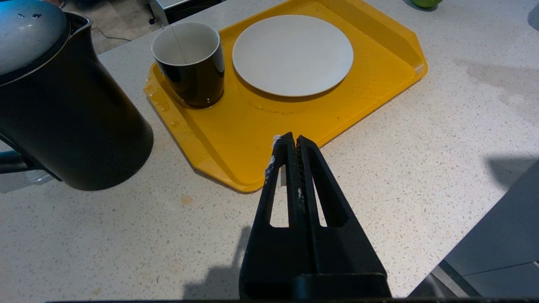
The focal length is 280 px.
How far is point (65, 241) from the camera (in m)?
0.345
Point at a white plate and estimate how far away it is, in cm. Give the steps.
Pixel: (292, 53)
Endpoints: (232, 55), (353, 55)
Size in the image = 353 - 232 = 121 px
Physical size ≈ 21.1 cm
Distance = focal length * physical size / size in the image = 280 * 21.1 / 121 = 48.8 cm
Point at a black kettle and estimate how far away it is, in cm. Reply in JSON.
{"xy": [76, 129], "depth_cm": 29.6}
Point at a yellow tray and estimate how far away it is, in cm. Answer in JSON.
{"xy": [223, 133], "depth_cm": 41.7}
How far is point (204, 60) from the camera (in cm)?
36.0
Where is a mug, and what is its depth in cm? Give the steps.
Pixel: (186, 44)
Endpoints: (165, 78), (222, 49)
Size in the image = sqrt((222 - 165)^2 + (78 - 49)^2) = 64 px
Physical size ≈ 8.7 cm
Distance = focal length * physical size / size in the image = 280 * 8.7 / 64 = 38.1 cm
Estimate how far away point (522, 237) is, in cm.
70.4
